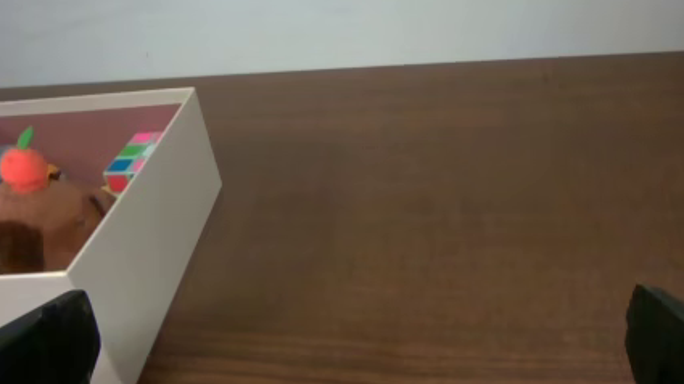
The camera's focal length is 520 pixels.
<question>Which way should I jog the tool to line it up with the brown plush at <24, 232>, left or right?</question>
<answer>left</answer>
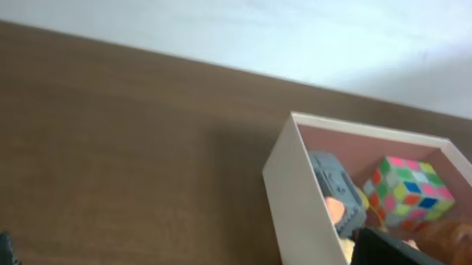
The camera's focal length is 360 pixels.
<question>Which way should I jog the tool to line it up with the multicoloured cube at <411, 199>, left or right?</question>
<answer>right</answer>
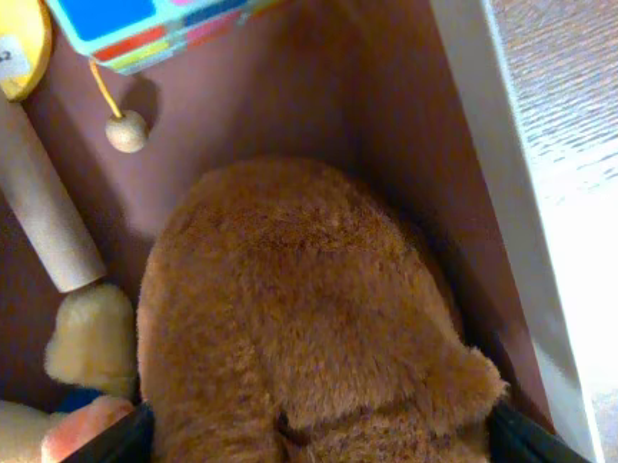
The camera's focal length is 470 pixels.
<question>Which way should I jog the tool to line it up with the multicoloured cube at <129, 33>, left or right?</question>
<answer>left</answer>
